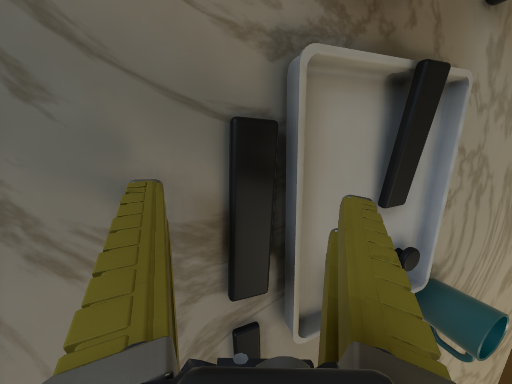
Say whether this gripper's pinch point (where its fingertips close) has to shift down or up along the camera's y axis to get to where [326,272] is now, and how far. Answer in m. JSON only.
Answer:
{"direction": "down", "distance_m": 0.035}

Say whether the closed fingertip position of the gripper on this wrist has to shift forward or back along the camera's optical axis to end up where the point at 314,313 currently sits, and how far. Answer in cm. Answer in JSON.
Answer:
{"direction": "forward", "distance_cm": 11.0}

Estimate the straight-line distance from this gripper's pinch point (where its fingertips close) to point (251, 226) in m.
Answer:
0.044

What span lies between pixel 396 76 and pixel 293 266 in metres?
0.233

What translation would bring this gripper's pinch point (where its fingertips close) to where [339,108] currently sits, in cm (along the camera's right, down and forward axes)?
(8.7, -10.0, 5.4)

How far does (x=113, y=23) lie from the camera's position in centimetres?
13.0

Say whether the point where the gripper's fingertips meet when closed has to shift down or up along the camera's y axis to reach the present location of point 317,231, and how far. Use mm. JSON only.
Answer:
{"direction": "down", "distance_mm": 31}

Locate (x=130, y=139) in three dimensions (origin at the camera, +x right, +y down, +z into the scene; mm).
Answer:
(-94, -39, 147)

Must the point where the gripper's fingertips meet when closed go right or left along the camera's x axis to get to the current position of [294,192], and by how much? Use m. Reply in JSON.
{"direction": "right", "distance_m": 0.038}

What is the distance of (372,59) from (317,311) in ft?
0.947

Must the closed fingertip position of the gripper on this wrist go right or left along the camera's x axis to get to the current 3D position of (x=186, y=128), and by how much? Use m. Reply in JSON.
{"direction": "left", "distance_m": 0.054}

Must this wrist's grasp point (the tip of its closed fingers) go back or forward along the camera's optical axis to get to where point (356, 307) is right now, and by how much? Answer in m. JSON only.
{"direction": "back", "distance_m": 0.081}

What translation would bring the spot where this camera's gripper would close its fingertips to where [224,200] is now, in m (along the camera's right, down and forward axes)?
(-0.027, -0.007, 0.039)

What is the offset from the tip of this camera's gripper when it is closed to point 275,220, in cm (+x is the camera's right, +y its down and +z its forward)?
(2.3, 1.5, 6.5)

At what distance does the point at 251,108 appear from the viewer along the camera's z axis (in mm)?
175

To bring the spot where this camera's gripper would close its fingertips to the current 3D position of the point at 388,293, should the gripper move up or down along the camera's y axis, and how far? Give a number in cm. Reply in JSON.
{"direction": "down", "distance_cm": 2.1}

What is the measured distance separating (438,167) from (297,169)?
0.777 feet

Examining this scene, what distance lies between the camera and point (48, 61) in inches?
4.83

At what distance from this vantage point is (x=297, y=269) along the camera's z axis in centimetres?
20.1

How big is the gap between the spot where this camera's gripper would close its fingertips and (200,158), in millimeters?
67
